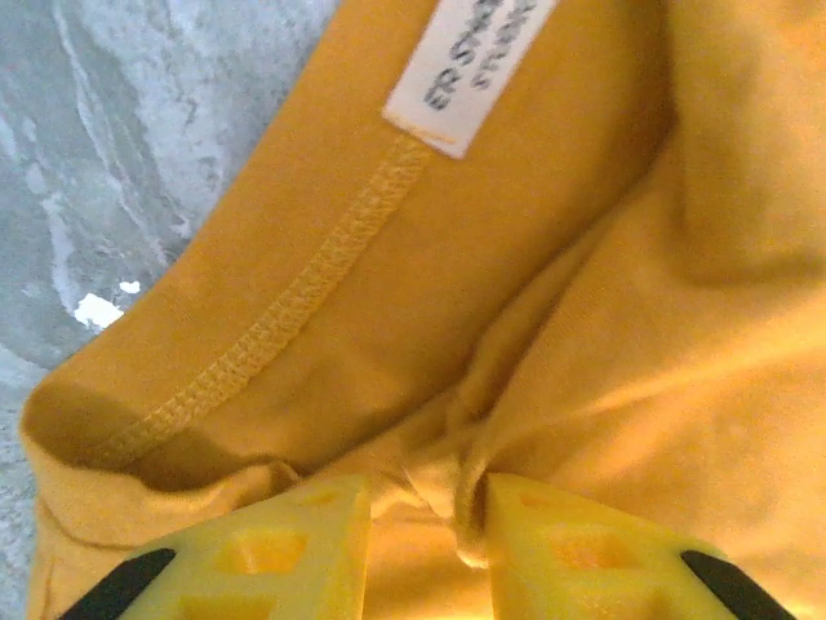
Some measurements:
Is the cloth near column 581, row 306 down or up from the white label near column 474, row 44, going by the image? Down
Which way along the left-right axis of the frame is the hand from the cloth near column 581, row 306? Left
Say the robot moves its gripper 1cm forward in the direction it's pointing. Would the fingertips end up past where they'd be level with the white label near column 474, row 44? No
